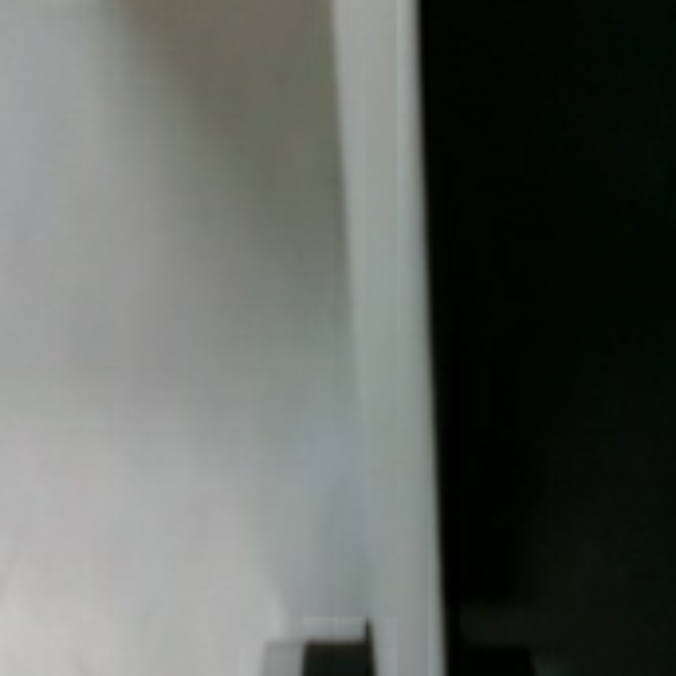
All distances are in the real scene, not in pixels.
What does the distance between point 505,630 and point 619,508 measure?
0.88 inches

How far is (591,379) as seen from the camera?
0.097 m

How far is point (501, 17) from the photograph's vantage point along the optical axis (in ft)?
0.255

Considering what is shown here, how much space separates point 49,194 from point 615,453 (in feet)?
0.301

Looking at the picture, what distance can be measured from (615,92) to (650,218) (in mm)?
11

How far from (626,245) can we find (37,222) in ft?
0.284

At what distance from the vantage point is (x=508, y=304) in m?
0.096

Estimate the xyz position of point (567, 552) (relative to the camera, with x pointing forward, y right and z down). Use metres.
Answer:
(0.102, 0.039, 0.020)

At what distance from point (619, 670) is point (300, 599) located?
0.180 feet

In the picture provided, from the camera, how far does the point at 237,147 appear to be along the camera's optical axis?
9.5 centimetres

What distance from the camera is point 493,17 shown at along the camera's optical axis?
0.078m

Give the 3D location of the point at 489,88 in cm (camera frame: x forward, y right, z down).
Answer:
(8.2, 2.0, -1.9)

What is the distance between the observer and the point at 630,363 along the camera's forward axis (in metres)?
0.086

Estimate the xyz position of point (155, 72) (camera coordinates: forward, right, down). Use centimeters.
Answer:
(9.4, -2.7, -2.2)

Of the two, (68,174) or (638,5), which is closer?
(638,5)

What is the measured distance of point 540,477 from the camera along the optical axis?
0.330ft

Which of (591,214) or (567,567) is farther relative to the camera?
(567,567)

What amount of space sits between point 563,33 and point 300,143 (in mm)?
39

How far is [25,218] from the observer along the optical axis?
0.099 m

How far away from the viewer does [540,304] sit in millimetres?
96

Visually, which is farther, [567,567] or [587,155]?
[567,567]
